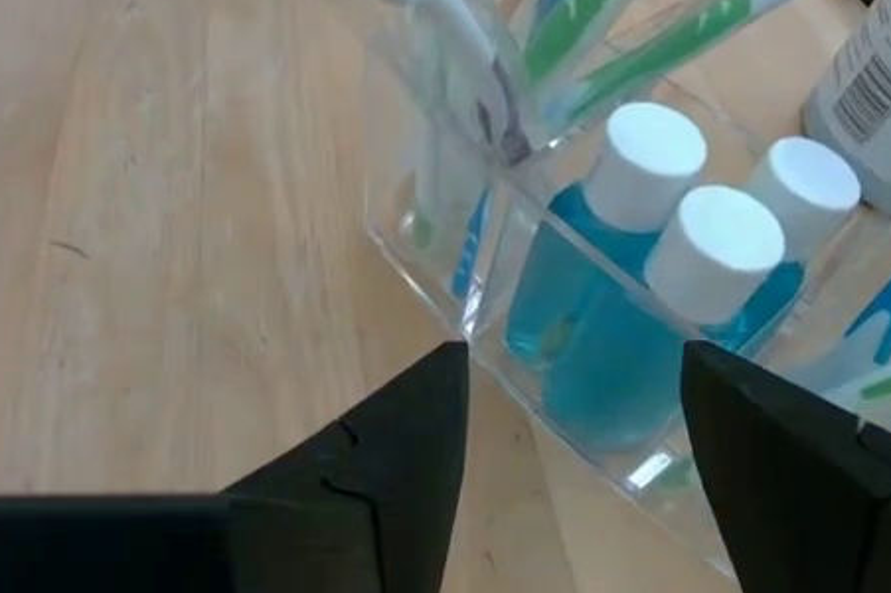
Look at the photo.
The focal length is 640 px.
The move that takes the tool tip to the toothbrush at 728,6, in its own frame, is 4.0 cm right, 5.8 cm up and 6.5 cm forward.
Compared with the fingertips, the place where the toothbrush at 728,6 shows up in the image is higher.
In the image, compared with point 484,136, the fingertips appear lower.
